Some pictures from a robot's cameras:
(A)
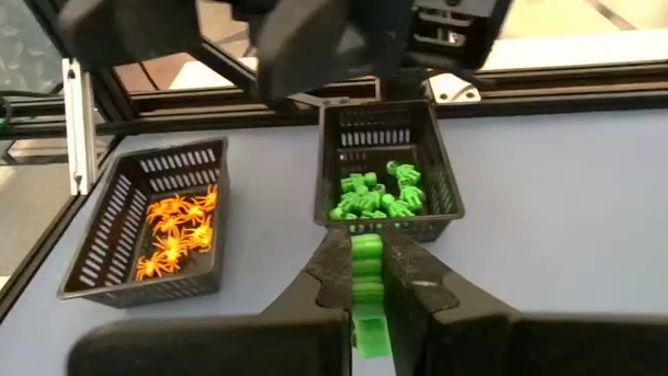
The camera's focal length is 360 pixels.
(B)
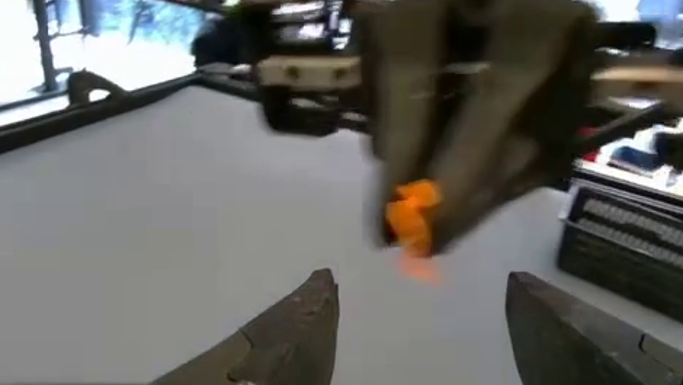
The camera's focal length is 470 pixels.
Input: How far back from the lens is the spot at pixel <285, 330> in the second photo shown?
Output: The camera depth at the spot at pixel <285, 330> in the second photo shown is 7.3 cm.
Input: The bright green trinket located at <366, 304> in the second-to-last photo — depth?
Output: The z-distance from the camera to the bright green trinket located at <366, 304> in the second-to-last photo is 9.2 cm.
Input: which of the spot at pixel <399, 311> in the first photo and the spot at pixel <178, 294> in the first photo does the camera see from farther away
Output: Comparing the spot at pixel <178, 294> in the first photo and the spot at pixel <399, 311> in the first photo, the more distant object is the spot at pixel <178, 294> in the first photo.
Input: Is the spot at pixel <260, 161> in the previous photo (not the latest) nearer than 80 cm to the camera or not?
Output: Yep.
